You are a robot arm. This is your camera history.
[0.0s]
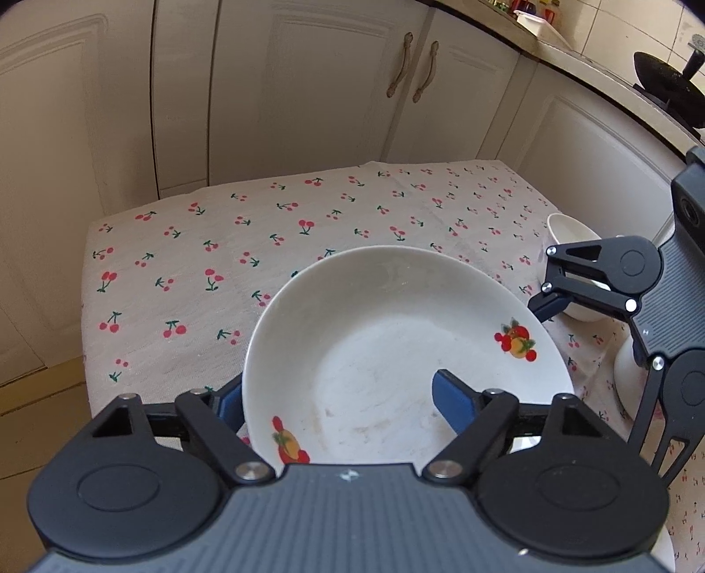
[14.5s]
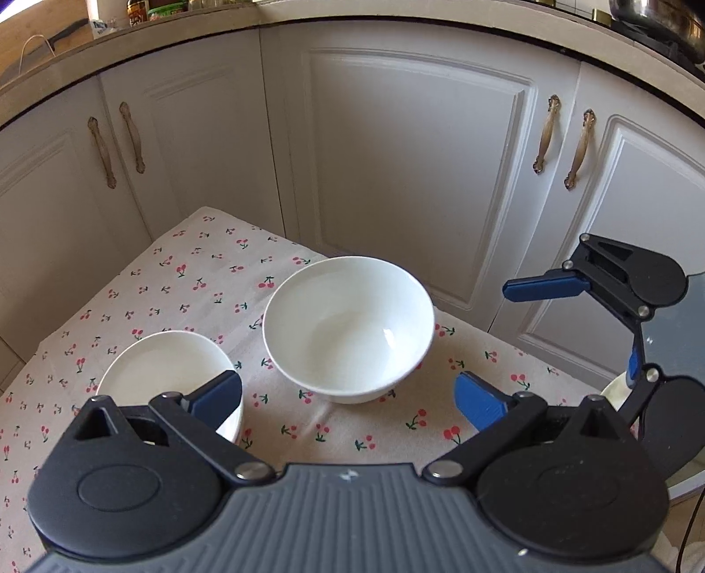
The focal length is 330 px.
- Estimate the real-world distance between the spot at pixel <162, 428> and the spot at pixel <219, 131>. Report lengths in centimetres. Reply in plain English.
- About 69.0cm, straight-line.
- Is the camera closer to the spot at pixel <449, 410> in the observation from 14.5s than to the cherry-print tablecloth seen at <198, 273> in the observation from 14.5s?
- yes
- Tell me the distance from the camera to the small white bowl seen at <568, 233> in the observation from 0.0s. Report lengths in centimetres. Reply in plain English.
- Roughly 27.1cm from the viewpoint.
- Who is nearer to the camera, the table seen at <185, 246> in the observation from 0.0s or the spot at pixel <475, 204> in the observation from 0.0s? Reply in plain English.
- Going with the table seen at <185, 246> in the observation from 0.0s.
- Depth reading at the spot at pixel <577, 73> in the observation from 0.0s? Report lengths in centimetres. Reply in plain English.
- The spot at pixel <577, 73> in the observation from 0.0s sits about 48.4cm away.
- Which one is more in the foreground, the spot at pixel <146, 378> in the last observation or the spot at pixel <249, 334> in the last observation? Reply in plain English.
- Going with the spot at pixel <146, 378> in the last observation.
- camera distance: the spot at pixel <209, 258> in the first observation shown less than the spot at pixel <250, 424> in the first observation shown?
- no
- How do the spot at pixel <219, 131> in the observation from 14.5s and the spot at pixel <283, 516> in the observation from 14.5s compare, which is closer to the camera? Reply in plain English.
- It's the spot at pixel <283, 516> in the observation from 14.5s.
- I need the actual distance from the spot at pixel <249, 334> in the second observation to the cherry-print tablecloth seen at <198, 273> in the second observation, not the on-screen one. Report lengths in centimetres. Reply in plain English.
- Approximately 10.5cm.
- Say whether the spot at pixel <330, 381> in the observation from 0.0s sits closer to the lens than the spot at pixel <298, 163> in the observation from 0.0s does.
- yes
